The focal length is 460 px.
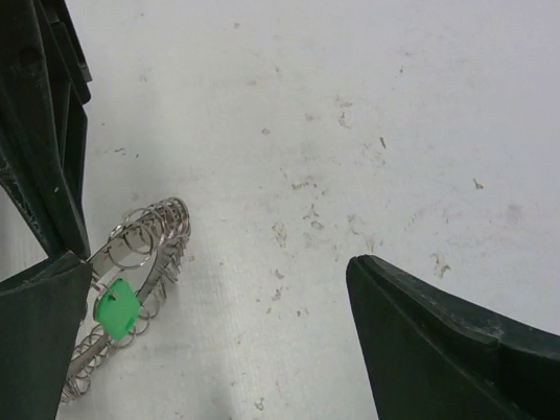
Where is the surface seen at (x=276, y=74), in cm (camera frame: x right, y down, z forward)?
(-0.5, -13.3, 44.9)

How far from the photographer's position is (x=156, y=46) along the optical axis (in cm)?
43.7

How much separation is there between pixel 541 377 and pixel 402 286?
1.98 inches

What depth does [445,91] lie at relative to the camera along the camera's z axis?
480mm

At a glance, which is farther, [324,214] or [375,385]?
[324,214]

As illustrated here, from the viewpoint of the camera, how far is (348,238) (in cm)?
38.2

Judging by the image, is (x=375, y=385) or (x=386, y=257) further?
(x=386, y=257)

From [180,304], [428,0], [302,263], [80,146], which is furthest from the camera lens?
[428,0]

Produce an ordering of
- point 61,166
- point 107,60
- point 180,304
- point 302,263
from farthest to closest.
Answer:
point 107,60 > point 302,263 > point 180,304 > point 61,166

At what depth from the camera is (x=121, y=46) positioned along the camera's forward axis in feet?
1.41

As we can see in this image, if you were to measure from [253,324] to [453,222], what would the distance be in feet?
0.65

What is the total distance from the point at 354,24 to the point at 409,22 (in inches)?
2.52

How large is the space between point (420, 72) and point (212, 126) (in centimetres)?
22.9

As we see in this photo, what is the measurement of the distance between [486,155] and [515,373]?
42.0 centimetres

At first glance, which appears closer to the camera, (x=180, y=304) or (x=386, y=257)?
(x=180, y=304)

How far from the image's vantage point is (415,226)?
0.40 m

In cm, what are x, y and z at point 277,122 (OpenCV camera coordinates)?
(-0.4, -8.1, 42.2)

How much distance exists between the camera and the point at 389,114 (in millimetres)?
452

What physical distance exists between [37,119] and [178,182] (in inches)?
8.64

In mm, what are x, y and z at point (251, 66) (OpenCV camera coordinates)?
(-29, -142, 448)

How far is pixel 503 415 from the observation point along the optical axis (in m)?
0.07

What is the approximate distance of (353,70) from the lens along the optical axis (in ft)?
1.54

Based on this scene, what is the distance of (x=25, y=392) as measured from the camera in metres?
0.10
